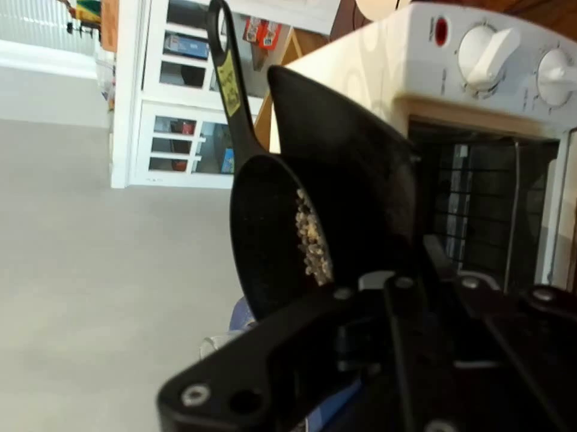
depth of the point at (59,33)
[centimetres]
Roughly 216.3 centimetres.

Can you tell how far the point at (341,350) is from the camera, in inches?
It's roughly 4.7 inches from the lens.

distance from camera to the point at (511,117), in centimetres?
The camera is 30.2 centimetres from the point at (511,117).

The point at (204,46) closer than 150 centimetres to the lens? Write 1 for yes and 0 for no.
0

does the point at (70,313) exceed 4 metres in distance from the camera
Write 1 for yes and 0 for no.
0

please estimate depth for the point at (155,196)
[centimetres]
It's 238.4 centimetres away.

